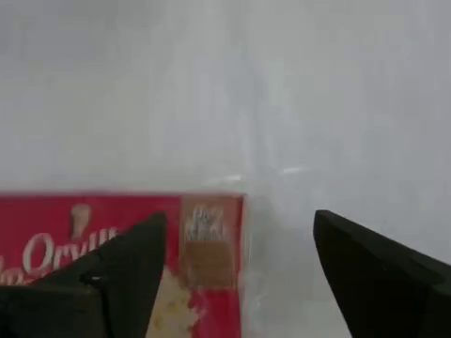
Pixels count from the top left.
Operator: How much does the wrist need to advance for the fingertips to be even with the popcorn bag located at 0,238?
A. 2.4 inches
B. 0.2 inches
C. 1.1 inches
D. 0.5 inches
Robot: C
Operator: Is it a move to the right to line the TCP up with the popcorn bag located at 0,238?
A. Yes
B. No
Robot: B
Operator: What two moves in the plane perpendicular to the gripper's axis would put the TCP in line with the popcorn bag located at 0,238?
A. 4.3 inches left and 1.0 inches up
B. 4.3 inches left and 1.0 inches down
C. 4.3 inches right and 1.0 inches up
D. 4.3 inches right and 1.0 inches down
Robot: B
